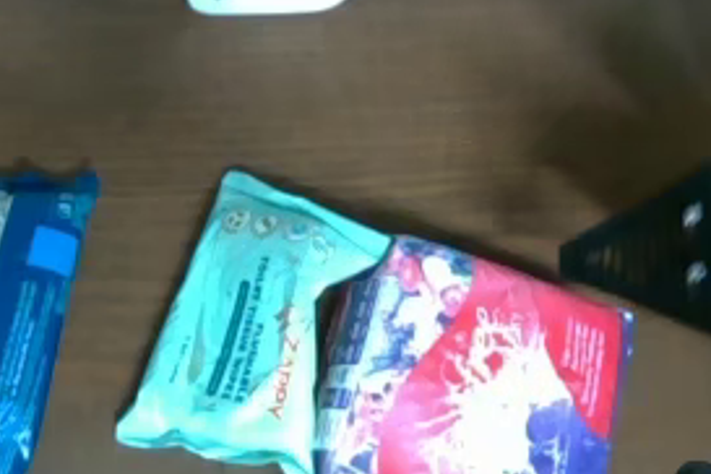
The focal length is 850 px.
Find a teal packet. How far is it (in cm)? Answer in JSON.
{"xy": [227, 389], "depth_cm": 34.1}
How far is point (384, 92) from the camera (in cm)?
44.3
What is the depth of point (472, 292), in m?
0.351
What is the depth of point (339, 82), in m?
0.439
